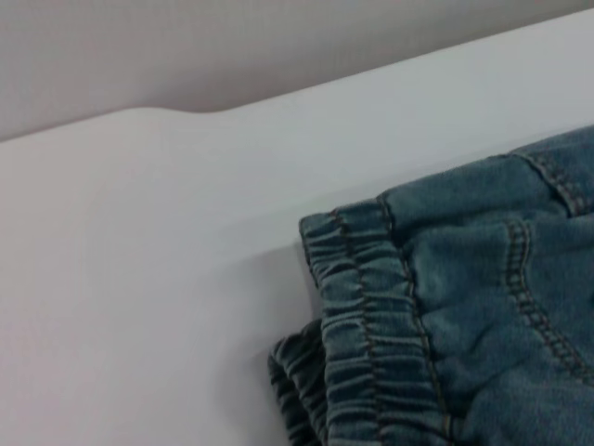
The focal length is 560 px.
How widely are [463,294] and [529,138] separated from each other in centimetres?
13.7

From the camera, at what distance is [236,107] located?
397 mm

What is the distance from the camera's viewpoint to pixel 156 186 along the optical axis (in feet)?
1.06

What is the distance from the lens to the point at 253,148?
1.114 feet

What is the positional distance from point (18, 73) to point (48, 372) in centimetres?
17.2

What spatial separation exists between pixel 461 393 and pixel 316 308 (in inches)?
3.23

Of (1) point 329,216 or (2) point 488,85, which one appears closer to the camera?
(1) point 329,216

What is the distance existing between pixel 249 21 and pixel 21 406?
0.803 ft

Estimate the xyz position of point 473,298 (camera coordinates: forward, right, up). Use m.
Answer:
(0.242, 0.078, -0.031)

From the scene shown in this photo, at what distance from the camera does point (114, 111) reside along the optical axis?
367 millimetres

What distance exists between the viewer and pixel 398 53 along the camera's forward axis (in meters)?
0.41

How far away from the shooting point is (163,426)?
0.24 m

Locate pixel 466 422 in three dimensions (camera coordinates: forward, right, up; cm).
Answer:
(20.7, 6.4, -7.2)

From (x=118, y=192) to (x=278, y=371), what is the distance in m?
0.15

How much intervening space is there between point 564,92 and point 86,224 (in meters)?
0.30

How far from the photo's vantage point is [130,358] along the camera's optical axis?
0.26 metres

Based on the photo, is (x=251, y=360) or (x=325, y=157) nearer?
(x=251, y=360)

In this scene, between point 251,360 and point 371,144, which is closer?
point 251,360

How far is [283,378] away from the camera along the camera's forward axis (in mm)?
237

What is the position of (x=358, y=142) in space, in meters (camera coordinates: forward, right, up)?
(0.338, 0.041, 0.050)

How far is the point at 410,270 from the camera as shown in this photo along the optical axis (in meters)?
0.24
